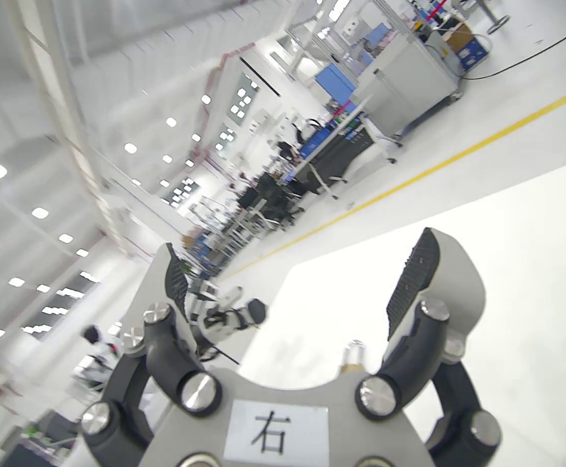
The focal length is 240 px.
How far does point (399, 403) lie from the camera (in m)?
0.057

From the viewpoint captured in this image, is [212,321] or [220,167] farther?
[220,167]

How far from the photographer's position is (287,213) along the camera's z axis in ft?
16.191

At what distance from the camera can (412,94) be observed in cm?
259.6

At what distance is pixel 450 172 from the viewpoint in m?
1.768

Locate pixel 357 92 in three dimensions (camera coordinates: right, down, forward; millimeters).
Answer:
(914, -1726, 2881)

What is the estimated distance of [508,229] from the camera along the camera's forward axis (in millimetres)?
315

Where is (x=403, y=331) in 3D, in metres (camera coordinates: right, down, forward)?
(0.038, 0.030, 0.076)

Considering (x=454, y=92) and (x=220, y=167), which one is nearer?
(x=454, y=92)

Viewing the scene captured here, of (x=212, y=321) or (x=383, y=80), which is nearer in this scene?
(x=212, y=321)

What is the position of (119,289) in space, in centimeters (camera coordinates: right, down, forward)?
(-377.0, 129.0, 545.6)

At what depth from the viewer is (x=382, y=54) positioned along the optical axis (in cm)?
260.4

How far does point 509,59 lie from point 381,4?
1.314m

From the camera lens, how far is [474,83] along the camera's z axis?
2.356 m

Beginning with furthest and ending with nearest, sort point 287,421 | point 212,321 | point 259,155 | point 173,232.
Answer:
point 259,155 → point 173,232 → point 212,321 → point 287,421

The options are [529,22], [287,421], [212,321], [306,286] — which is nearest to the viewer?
[287,421]

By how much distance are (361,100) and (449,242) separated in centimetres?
338.0

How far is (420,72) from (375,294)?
9.671ft

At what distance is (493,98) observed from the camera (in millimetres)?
1917

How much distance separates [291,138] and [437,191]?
3.199 metres

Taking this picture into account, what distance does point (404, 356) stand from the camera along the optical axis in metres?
0.068

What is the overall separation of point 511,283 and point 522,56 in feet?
9.575

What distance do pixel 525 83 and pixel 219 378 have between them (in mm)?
2710
